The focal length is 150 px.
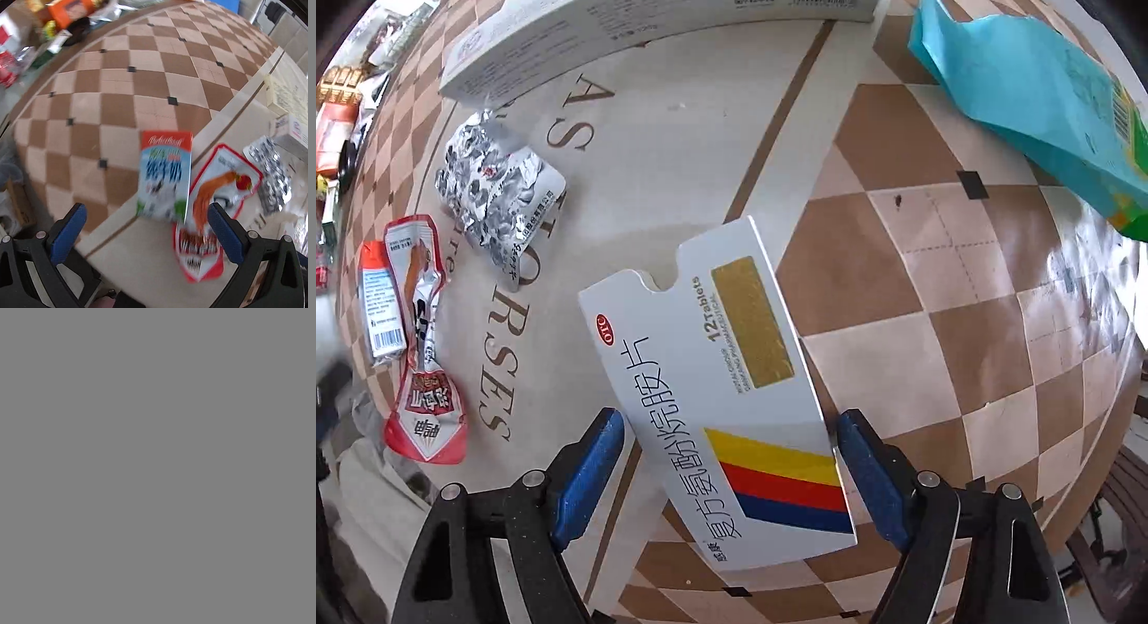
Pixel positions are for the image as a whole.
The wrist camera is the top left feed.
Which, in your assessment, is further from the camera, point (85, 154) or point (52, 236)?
point (85, 154)

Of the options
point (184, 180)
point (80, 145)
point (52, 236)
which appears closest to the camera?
point (52, 236)

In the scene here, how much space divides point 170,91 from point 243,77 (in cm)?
14.8

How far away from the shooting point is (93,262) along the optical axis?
15.3 cm

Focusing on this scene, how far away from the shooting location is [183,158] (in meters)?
0.136

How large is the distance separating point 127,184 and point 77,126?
11.2cm

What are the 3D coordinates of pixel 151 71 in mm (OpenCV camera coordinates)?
(-2, -129, 201)

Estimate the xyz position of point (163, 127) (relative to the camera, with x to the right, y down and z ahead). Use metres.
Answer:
(0.012, -0.034, 0.186)

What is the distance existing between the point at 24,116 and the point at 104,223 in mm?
261

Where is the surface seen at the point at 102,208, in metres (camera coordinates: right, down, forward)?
(-0.066, 0.070, 0.169)

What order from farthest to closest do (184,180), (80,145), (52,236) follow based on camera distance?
1. (80,145)
2. (184,180)
3. (52,236)

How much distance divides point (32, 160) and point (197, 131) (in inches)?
10.37

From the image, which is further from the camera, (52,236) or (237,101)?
(237,101)

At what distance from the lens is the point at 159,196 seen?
0.134 meters

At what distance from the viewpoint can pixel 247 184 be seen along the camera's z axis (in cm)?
15.8

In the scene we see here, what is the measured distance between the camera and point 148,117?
0.188 meters

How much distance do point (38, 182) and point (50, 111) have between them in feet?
0.393

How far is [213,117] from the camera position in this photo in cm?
18.8

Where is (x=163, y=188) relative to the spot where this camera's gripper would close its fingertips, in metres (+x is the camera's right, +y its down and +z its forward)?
(0.017, -0.009, 0.006)

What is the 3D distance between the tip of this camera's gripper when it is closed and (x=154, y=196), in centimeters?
1.1

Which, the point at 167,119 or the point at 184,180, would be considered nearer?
the point at 184,180

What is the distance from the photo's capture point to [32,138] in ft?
0.614

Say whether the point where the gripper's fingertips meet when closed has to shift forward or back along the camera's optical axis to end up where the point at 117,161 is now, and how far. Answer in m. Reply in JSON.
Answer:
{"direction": "forward", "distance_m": 0.051}

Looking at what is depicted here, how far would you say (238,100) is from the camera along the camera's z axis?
192mm

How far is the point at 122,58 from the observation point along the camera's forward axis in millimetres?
208

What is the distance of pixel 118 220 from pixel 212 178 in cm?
12.7

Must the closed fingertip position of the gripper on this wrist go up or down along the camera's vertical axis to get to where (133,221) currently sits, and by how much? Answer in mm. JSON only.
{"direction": "down", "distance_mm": 42}
